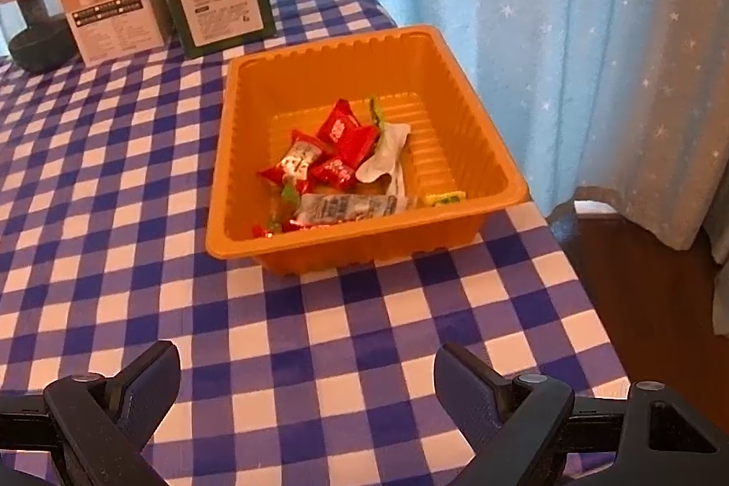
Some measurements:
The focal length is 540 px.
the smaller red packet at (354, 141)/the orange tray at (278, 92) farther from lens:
orange tray
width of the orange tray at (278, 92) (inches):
8.5
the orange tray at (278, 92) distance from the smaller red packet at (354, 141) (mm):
124
